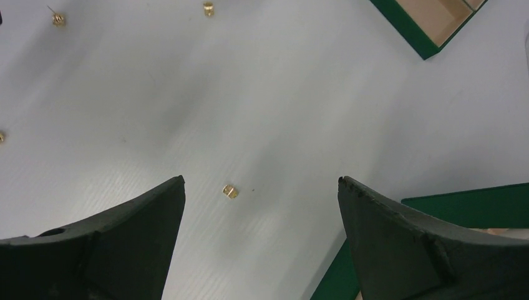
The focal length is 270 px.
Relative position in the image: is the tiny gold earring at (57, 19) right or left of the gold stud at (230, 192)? left
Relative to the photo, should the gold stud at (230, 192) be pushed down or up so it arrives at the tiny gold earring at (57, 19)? up
